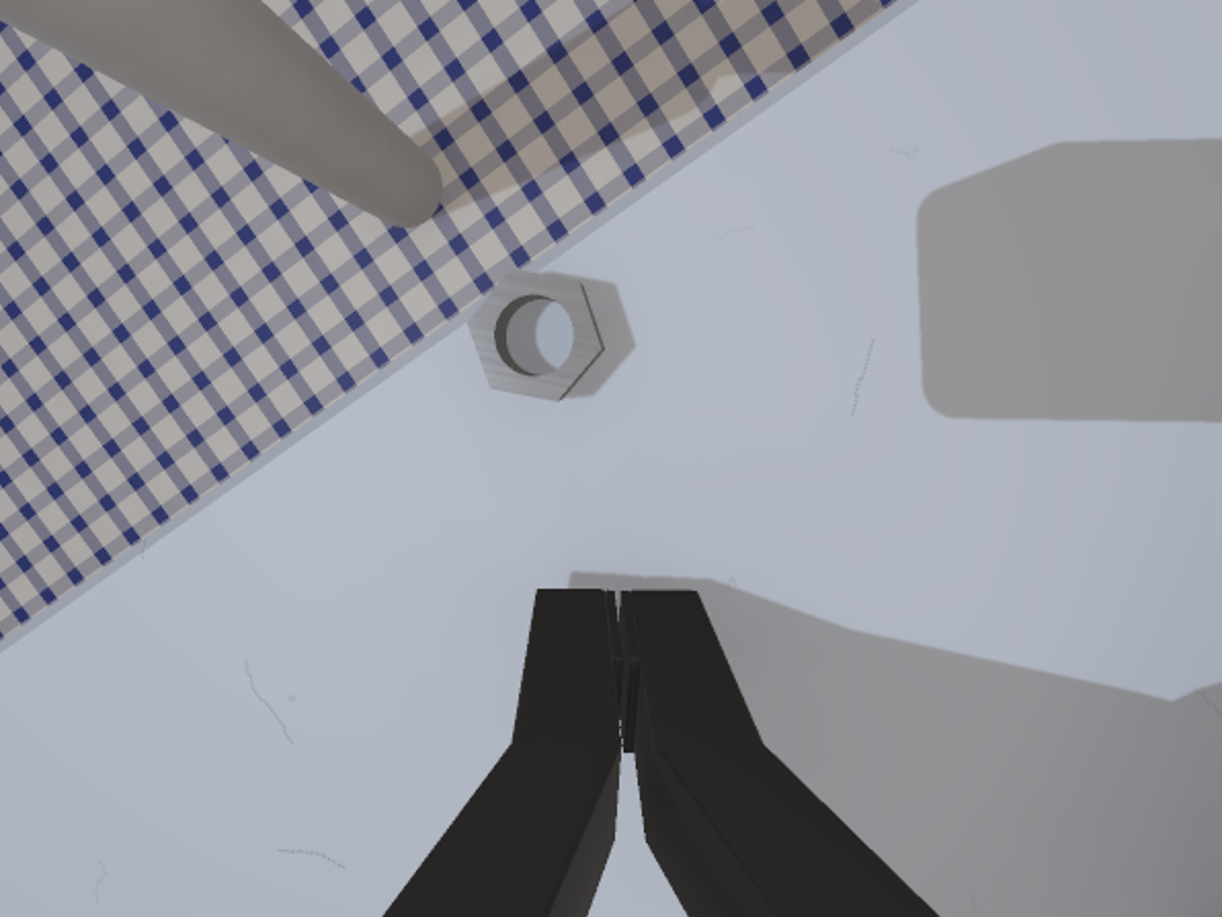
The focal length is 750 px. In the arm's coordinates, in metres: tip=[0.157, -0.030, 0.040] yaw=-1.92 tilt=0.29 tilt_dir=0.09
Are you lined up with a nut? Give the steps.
Nut: at (499, 321)
Where the gripper would land: (616, 623)
Error right in the picture ~ -0.016 m
Error up in the picture ~ 0.045 m
Picture right, in the arm's axes = (cos(yaw), sin(yaw)) = (cos(-1.92), sin(-1.92)) = (-0.342, -0.940)
Picture up, in the arm's axes = (-sin(yaw), cos(yaw)) = (0.940, -0.342)
Move = error right * picture right + error up * picture up = -0.016 * (-0.342, -0.940) + 0.045 * (0.940, -0.342) = (0.048, 0.000) m
Target = tip + move = (0.157, -0.030) + (0.048, 0.000) = (0.205, -0.030) m
Length of the move = sqrt(0.048**2 + 0.000**2) = 0.048 m
Lined up (within 0.02 m)? 0.048 >= 0.02, so no
